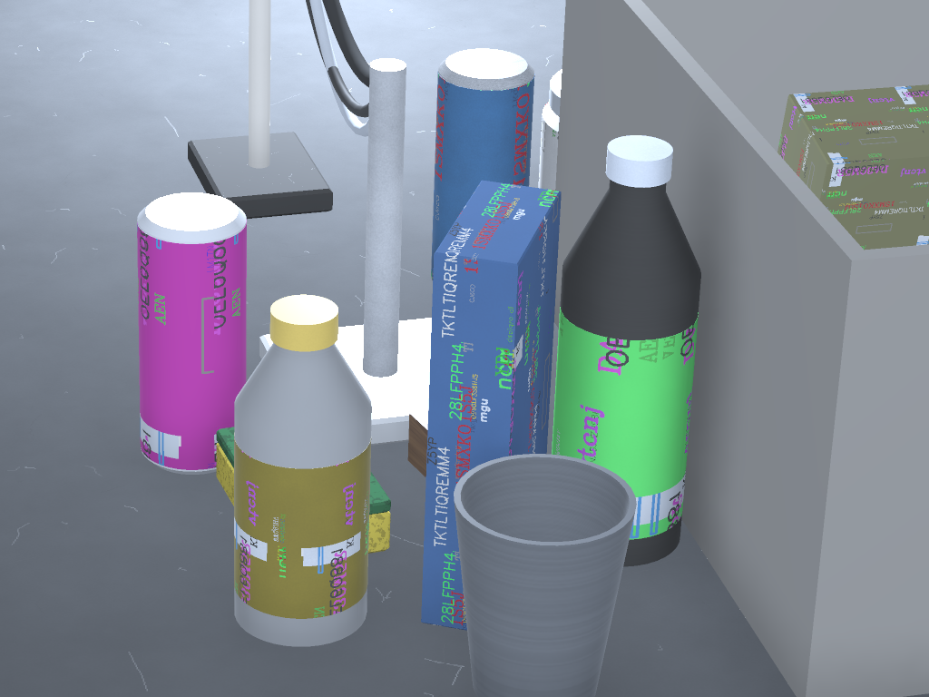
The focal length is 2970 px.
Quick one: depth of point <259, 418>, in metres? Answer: Roughly 1.30 m.
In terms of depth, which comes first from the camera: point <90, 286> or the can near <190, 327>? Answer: the can near <190, 327>
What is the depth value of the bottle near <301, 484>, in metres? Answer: Roughly 1.31 m from the viewpoint.
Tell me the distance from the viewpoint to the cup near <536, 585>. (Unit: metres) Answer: The cup near <536, 585> sits about 1.26 m away.
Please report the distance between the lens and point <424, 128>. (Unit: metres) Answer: Looks like 1.89 m.
